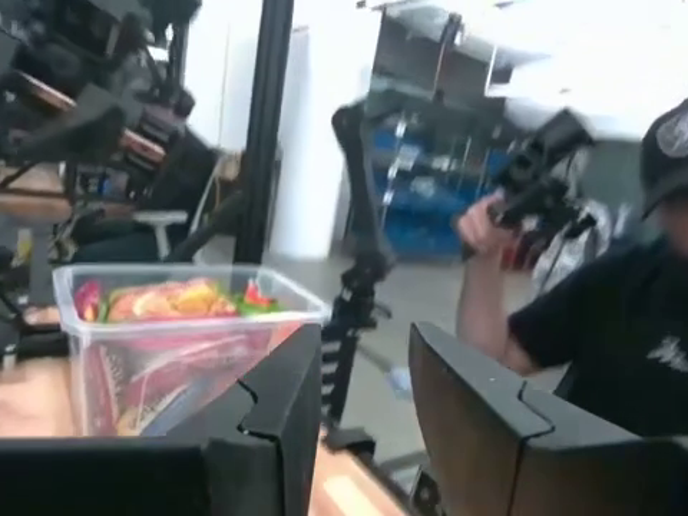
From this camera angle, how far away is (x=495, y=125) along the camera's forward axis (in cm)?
498.3

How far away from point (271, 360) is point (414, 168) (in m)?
4.945

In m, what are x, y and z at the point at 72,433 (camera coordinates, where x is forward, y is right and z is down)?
(0.453, -0.273, 0.177)

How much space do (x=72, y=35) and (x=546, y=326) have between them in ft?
1.947

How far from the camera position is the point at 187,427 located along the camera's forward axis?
0.059 m

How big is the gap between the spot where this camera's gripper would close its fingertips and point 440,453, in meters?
0.030

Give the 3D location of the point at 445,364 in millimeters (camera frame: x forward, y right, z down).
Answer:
(83, 18, 19)

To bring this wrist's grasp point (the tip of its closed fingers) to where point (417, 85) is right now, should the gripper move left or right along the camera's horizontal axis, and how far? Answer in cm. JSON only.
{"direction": "right", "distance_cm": 73.8}

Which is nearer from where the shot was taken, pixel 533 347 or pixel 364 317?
pixel 533 347

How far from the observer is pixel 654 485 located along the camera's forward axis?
1.51 inches

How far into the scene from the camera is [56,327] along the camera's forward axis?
0.637 meters

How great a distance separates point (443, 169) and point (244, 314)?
473.3 centimetres

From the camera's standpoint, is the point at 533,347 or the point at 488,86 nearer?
the point at 533,347

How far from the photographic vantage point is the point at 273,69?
64.9 cm

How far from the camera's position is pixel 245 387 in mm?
71

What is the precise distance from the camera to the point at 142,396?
405 mm

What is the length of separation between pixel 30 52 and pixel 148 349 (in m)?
0.239

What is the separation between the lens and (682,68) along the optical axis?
3977 millimetres

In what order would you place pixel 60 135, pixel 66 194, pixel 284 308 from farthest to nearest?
pixel 66 194 → pixel 284 308 → pixel 60 135

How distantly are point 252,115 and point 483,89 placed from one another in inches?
187.36

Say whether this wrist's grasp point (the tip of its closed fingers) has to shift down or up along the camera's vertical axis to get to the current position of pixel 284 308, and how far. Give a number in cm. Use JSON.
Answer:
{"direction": "down", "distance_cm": 4.0}

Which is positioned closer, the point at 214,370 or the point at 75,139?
the point at 75,139

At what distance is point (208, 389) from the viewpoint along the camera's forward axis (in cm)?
44.9

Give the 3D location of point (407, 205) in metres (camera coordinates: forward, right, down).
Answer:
(4.934, 0.666, -0.549)

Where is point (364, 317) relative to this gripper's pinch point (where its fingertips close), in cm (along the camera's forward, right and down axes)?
(77.0, 3.2, 9.3)

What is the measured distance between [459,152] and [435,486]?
191.99 inches

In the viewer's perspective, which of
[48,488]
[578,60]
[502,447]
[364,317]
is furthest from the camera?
[578,60]
